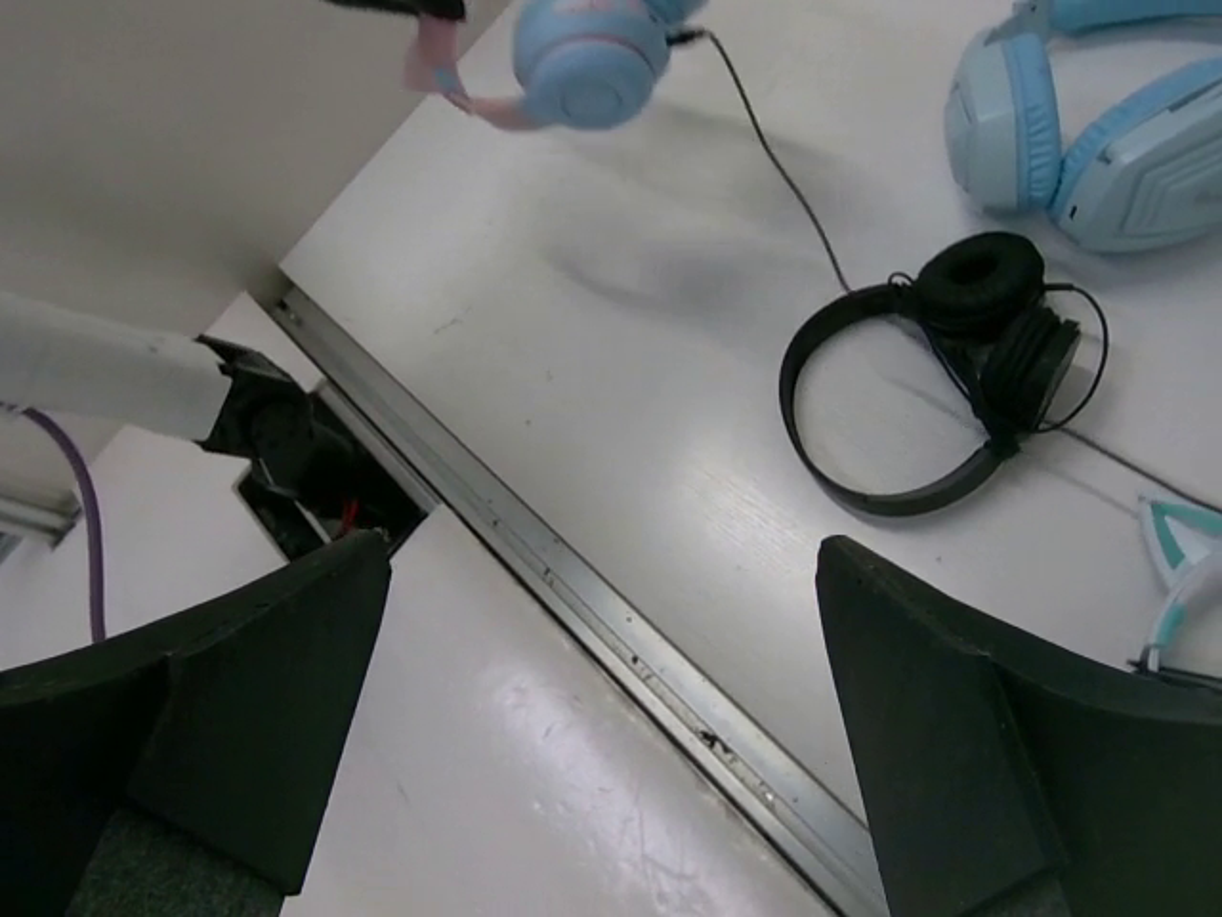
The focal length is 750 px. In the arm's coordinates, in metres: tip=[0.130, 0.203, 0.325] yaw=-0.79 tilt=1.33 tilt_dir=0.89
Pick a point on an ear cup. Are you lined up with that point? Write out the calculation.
Ear cup: pixel (592, 62)
Going straight down, the gripper lands at: (849, 712)
Gap right in the image ≈ -0.064 m
Gap up in the image ≈ 0.304 m
Image right, in the arm's axes = (cos(yaw), sin(yaw)) = (cos(-0.79), sin(-0.79)) = (0.704, -0.710)
Image up, in the arm's axes = (-sin(yaw), cos(yaw)) = (0.710, 0.704)
Move = gap right × image right + gap up × image up = -0.064 × (0.704, -0.710) + 0.304 × (0.710, 0.704) = (0.171, 0.259) m
Target = tip + move = (0.130, 0.203) + (0.171, 0.259) = (0.301, 0.462) m
Length of the move = √(0.171² + 0.259²) = 0.310 m
Lined up (within 0.02 m)? 0.310 ≥ 0.02, so no
